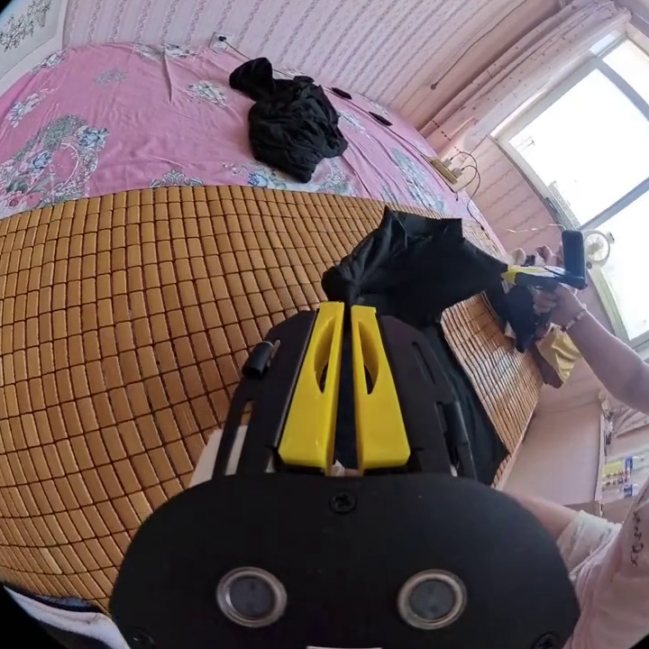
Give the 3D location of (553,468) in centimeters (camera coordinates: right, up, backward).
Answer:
(137.4, -94.5, -101.8)

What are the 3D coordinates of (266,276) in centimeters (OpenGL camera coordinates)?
(-8.9, 7.2, -37.6)

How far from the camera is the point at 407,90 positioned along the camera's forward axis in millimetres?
1160

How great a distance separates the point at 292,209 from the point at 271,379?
1.487 ft

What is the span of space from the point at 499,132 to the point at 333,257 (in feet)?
6.578

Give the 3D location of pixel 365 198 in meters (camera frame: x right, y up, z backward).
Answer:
(0.102, 0.325, -0.601)

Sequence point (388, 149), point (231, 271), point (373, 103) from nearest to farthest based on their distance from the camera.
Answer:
point (231, 271), point (388, 149), point (373, 103)

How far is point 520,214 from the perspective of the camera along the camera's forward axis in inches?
51.53

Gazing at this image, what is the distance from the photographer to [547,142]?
3.489 ft

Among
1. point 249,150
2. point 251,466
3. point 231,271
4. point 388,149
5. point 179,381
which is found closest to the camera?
point 251,466

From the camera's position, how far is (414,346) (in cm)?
9.4

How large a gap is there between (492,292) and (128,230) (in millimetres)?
910

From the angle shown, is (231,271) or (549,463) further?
(549,463)

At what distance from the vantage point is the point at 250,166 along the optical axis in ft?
1.501

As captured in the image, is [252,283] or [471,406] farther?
[471,406]

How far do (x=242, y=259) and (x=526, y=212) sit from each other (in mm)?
1867

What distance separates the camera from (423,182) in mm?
886

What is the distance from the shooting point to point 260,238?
1.305 feet

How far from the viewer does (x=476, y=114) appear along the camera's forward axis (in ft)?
3.888

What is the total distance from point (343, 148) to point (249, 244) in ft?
1.737

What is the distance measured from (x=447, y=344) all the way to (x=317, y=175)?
1.664 feet

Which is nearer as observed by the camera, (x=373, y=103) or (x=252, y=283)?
(x=252, y=283)

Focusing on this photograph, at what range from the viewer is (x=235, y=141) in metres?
0.467
